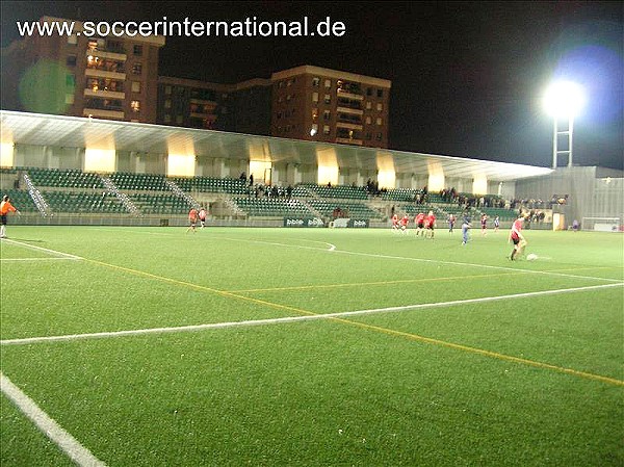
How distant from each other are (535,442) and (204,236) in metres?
27.4

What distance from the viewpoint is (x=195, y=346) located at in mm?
6660

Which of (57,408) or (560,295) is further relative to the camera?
(560,295)

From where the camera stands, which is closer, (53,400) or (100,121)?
(53,400)

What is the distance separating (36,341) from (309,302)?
4.62m

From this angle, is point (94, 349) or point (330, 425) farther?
point (94, 349)

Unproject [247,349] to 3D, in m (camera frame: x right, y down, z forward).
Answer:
(-0.70, 1.25, 6.61)

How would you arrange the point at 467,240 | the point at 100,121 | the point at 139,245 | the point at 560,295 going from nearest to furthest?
the point at 560,295
the point at 139,245
the point at 467,240
the point at 100,121

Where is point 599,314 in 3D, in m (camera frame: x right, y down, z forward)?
(4.57, 1.29, 9.79)

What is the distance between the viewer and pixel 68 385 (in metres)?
5.11

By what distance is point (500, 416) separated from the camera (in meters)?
4.82

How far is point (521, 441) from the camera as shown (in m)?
4.34

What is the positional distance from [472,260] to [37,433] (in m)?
17.4

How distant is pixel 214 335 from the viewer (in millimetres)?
7289

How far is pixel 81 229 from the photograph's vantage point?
1369 inches

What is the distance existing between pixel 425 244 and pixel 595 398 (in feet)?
77.3

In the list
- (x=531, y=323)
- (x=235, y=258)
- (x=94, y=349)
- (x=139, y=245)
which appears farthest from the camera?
(x=139, y=245)

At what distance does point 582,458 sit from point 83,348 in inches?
187

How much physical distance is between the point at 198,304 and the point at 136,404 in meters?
4.79

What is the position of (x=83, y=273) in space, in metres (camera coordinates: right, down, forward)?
(-4.77, 0.83, 12.87)

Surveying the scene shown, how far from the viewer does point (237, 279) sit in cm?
1299

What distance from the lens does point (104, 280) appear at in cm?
1184

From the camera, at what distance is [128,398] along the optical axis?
486cm
